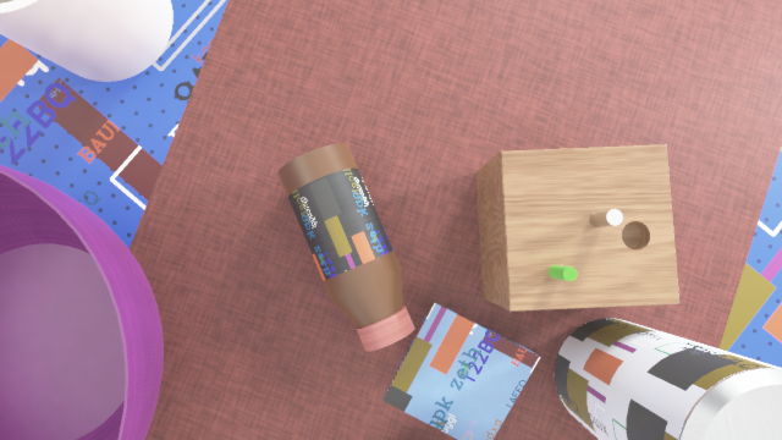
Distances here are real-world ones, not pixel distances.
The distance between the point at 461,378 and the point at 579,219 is 0.116 metres.
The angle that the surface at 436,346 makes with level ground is 11°.
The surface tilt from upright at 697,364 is 0°.
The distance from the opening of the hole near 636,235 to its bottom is 0.008 metres.
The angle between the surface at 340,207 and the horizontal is 13°.
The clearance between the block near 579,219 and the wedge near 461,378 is 0.015 metres.
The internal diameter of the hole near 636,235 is 0.014 metres.
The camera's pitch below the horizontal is 86°.
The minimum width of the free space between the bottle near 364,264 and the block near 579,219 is 0.045 metres.
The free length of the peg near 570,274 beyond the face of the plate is 0.017 metres.
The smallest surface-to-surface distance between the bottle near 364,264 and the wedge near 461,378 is 0.008 metres.
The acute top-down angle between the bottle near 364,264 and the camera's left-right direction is 67°.
